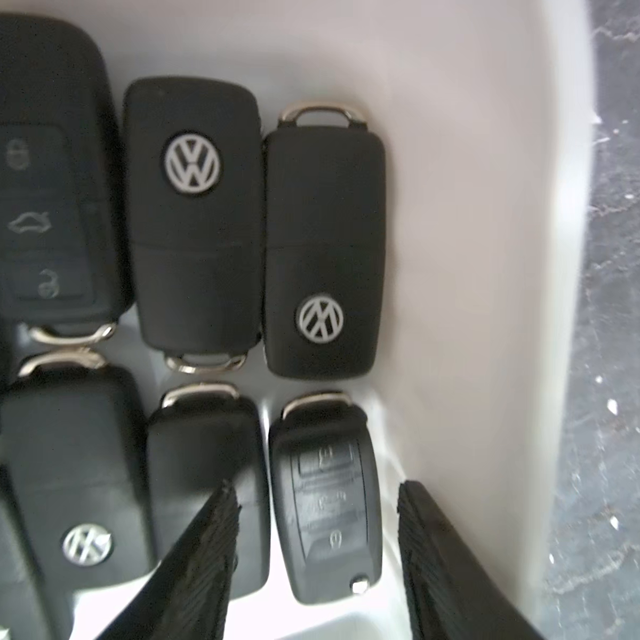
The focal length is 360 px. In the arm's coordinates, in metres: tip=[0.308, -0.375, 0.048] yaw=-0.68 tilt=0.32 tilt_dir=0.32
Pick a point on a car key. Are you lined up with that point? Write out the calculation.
Car key: pixel (320, 443)
Going straight down, the gripper lands at: (311, 482)
Gap right in the picture ≈ 0.003 m
Gap up in the picture ≈ 0.011 m
Picture right, in the arm's axes = (cos(yaw), sin(yaw)) = (cos(-0.68), sin(-0.68)) = (0.778, -0.629)
Picture up, in the arm's axes = (-sin(yaw), cos(yaw)) = (0.629, 0.778)
Move = gap right × picture right + gap up × picture up = 0.003 × (0.778, -0.629) + 0.011 × (0.629, 0.778) = (0.009, 0.007) m
Target = tip + move = (0.308, -0.375) + (0.009, 0.007) = (0.317, -0.368) m
Distance to move = √(0.009² + 0.007²) = 0.011 m
Lined up (within 0.02 m)? 0.011 < 0.02, so yes
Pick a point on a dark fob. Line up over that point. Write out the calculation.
Dark fob: pixel (192, 125)
Going straight down, the gripper lands at: (311, 482)
Gap right in the picture ≈ -0.027 m
Gap up in the picture ≈ 0.090 m
Picture right, in the arm's axes = (cos(yaw), sin(yaw)) = (cos(-0.68), sin(-0.68)) = (0.778, -0.629)
Picture up, in the arm's axes = (-sin(yaw), cos(yaw)) = (0.629, 0.778)
Move = gap right × picture right + gap up × picture up = -0.027 × (0.778, -0.629) + 0.090 × (0.629, 0.778) = (0.036, 0.087) m
Target = tip + move = (0.308, -0.375) + (0.036, 0.087) = (0.344, -0.288) m
Distance to move = √(0.036² + 0.087²) = 0.094 m
Lined up to begin with (within 0.02 m)? 0.094 ≥ 0.02, so no
